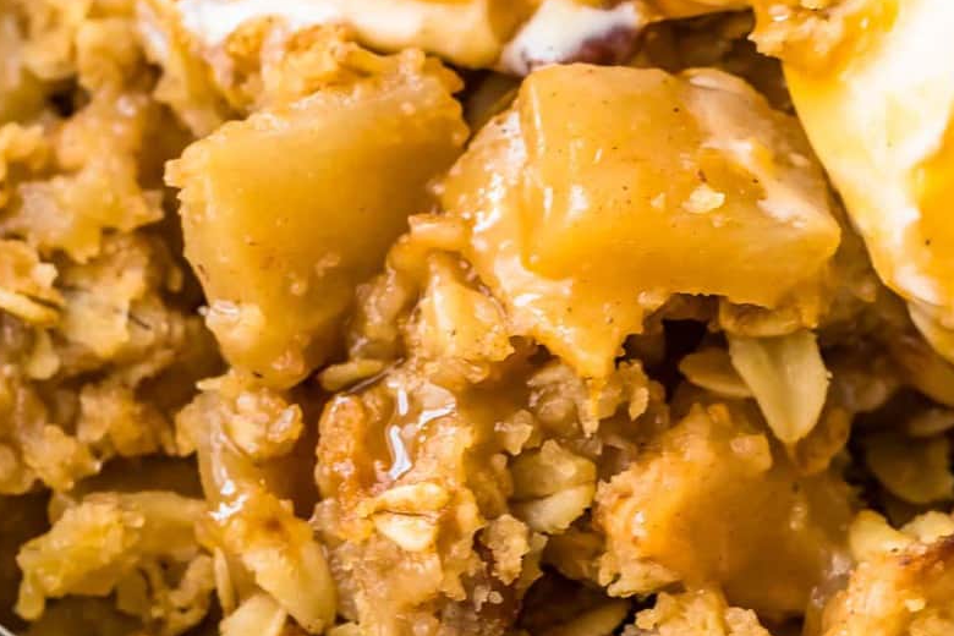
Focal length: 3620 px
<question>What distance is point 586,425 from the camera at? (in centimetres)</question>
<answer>Depth: 25.9 centimetres.</answer>
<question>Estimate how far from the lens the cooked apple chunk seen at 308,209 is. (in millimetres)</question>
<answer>The cooked apple chunk seen at 308,209 sits about 263 millimetres away.</answer>
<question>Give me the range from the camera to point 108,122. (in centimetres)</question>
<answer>Approximately 28.0 centimetres.</answer>
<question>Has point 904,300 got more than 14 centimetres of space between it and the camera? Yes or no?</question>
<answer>yes</answer>
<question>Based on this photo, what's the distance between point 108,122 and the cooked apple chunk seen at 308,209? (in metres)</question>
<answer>I get 0.024 metres.</answer>
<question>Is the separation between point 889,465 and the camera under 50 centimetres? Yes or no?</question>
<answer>yes</answer>
